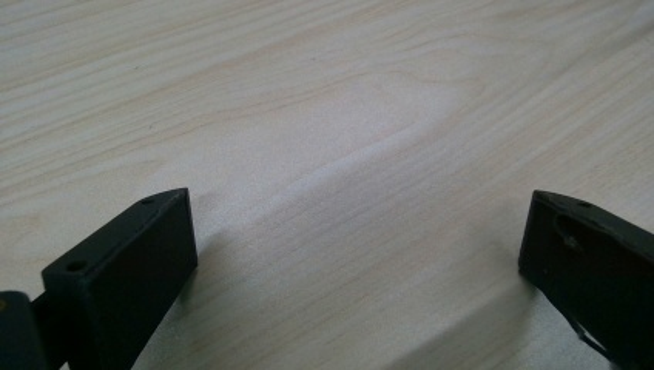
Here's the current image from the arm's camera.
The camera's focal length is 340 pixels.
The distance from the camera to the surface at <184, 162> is 11.6 cm.
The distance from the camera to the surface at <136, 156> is 11.7 cm.
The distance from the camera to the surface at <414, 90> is 12.9 cm.
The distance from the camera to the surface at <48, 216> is 10.8 cm.
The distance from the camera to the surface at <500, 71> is 13.2 cm.
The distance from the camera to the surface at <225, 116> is 12.4 cm.
